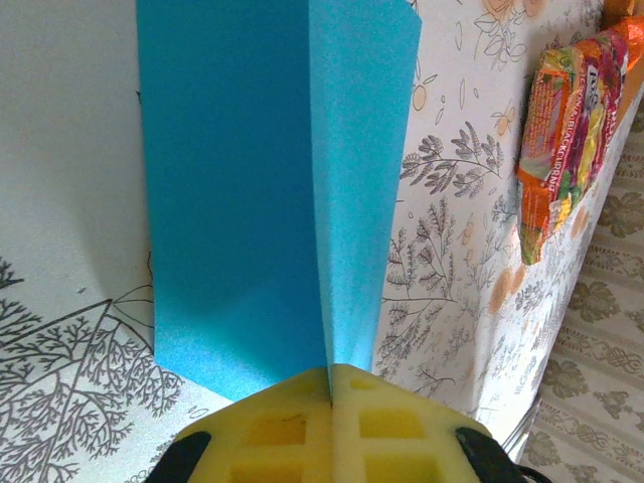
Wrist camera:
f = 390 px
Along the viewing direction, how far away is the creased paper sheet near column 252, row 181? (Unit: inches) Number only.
3.7
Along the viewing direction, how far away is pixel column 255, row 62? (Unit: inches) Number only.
3.4
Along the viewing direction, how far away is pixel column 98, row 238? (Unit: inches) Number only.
3.3
